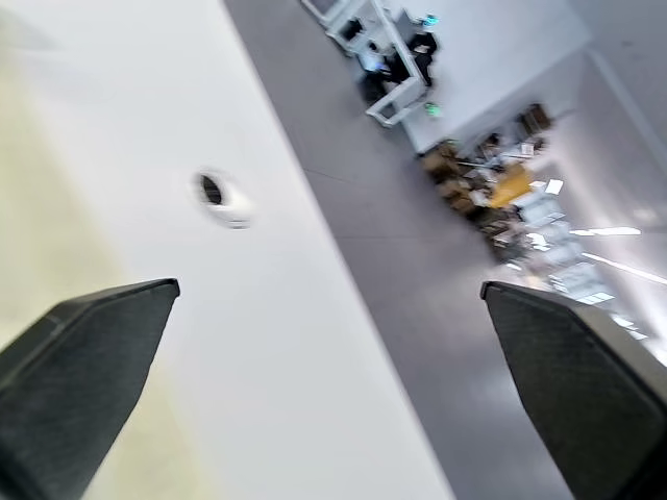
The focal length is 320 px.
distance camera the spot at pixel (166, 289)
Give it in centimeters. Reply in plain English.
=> The estimated depth of the spot at pixel (166, 289) from the camera is 9.2cm.
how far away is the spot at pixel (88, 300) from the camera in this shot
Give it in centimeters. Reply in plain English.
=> Looking through the camera, the spot at pixel (88, 300) is about 6.5cm away.
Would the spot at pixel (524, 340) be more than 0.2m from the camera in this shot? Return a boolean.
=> false
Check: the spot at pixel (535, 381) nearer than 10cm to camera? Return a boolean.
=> true
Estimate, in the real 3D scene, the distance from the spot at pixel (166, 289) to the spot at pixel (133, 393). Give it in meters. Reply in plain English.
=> Taking depth into account, the spot at pixel (166, 289) and the spot at pixel (133, 393) are 0.028m apart.
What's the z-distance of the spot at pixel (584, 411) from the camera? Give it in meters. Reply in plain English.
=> From where the picture was taken, the spot at pixel (584, 411) is about 0.059m away.
